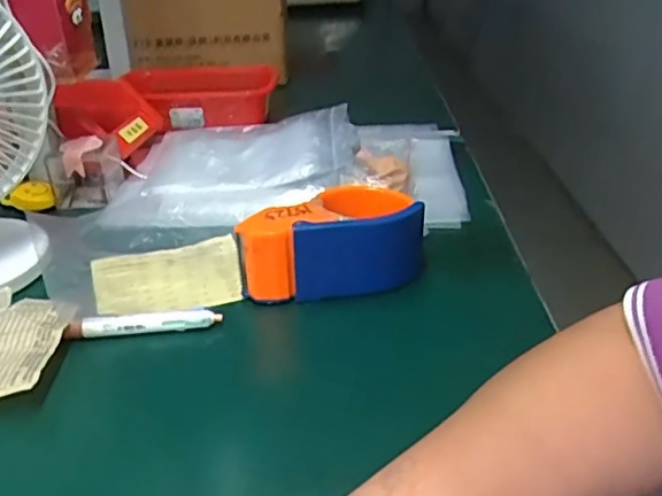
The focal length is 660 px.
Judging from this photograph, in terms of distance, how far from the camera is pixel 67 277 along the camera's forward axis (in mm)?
512

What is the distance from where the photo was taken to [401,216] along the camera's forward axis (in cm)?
47.4

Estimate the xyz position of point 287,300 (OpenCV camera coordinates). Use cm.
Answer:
(-3.2, 3.8, 48.4)

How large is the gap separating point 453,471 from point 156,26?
3.879 feet

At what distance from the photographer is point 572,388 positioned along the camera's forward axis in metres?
0.30

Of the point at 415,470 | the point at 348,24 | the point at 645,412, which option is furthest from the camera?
the point at 348,24

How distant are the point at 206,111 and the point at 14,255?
0.35 metres

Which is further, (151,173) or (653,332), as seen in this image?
(151,173)

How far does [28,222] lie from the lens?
58.2 cm

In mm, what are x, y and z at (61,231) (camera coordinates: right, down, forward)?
(-238, -15, 583)

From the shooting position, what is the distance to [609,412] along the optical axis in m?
0.30

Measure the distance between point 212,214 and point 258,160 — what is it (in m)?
0.07

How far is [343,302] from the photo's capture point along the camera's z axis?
0.48m

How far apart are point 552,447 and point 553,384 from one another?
0.101ft

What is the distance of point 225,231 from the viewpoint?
0.58 m

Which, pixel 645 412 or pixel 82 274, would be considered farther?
pixel 82 274

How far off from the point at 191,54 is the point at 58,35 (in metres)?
0.41

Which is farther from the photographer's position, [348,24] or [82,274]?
[348,24]

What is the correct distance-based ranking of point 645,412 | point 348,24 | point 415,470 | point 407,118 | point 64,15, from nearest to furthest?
point 415,470 < point 645,412 < point 64,15 < point 407,118 < point 348,24

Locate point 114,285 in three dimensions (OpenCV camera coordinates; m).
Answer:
(-0.168, 0.029, 0.513)

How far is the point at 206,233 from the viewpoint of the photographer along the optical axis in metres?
0.59

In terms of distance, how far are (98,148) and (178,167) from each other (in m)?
0.09

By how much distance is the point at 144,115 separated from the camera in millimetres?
802
